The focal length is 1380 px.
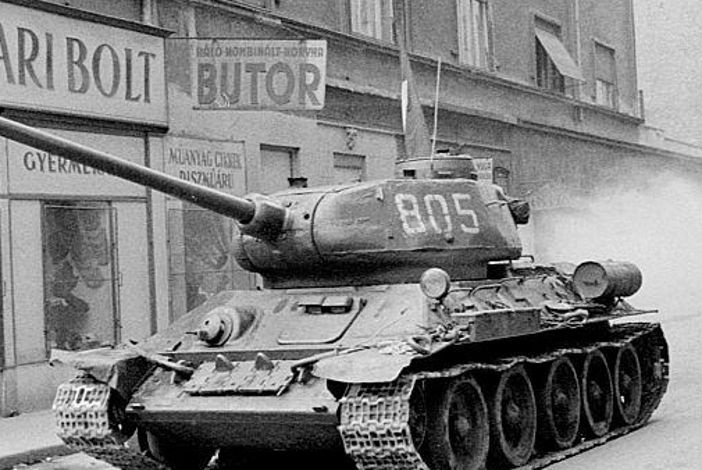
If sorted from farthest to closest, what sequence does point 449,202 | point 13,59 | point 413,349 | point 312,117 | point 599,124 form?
1. point 599,124
2. point 312,117
3. point 13,59
4. point 449,202
5. point 413,349

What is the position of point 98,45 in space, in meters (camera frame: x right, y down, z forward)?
(-2.69, -2.02, 14.81)

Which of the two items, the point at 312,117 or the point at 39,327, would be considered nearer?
the point at 39,327

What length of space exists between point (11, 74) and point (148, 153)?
2295mm

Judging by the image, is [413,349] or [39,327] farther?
[39,327]

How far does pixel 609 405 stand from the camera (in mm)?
11556

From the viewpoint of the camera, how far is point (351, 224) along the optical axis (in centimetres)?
1003

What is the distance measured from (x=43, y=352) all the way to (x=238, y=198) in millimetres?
4961

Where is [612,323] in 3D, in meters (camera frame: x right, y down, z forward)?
(2.32, 0.78, 12.11)

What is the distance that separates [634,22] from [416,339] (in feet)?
90.9

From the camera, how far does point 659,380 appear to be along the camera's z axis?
12.7 m

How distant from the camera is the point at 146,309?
50.9 ft

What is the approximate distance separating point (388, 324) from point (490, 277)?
2.01m

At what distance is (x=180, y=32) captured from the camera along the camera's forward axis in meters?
16.0

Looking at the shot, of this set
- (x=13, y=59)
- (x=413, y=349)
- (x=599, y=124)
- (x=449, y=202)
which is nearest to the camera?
(x=413, y=349)

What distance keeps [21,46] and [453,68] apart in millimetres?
9859

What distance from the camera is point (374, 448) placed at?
8203mm

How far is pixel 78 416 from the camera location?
920 cm

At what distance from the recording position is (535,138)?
25534 mm

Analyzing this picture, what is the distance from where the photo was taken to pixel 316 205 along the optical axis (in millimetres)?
10222

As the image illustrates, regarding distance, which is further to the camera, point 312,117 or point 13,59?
point 312,117

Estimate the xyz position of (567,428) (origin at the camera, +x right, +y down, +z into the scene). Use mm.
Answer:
(1715, 1534, 10805)

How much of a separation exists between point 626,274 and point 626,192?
18454mm
